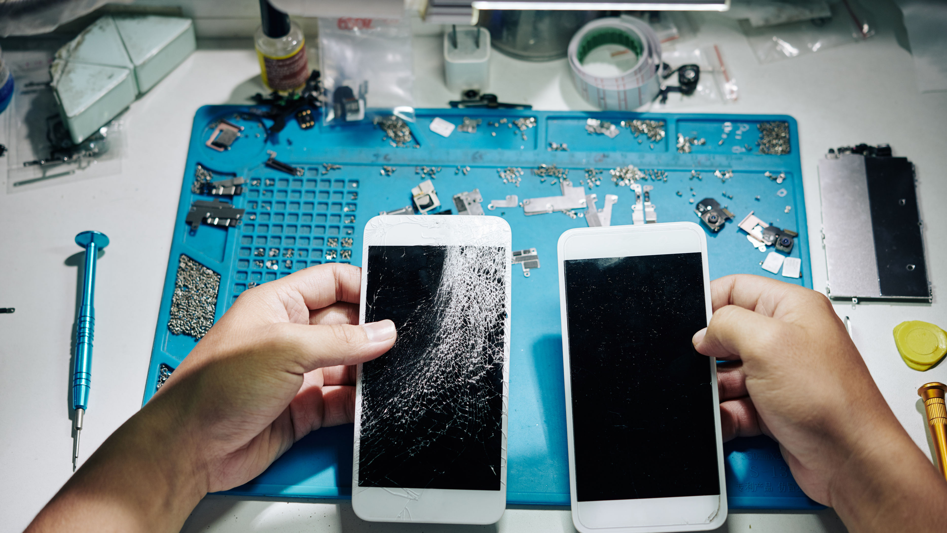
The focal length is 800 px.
If I drew a straight line from the small black component located at (484,102) to the roll of tape located at (620,82), how long would it be? [centimeters] Roughly is fine. Return JSON.
Answer:
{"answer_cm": 10}
Actual length of the small black component located at (484,102), please. [centimeters] Roughly is fine. Return JSON.
Answer:
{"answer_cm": 6}
I'd like the real length of the blue silicone repair mat located at (537,339), please. [centimeters] Roughly is fine. Return JSON.
Answer:
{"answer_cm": 46}
The blue screwdriver located at (85,334) length? [centimeters] Roughly is fine. Return JSON.
Answer:
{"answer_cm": 16}
What would you say the width of the clear plastic bag located at (366,68) is? [centimeters] Roughly is fine. Return JSON.
Answer:
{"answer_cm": 8}
Depth of the roll of tape located at (620,82) from the viewer? [centimeters] Roughly is fine. Return JSON.
Answer:
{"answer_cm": 60}
The roll of tape located at (620,82): how wide? [centimeters] Roughly is fine. Return JSON.
Answer:
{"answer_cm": 7}
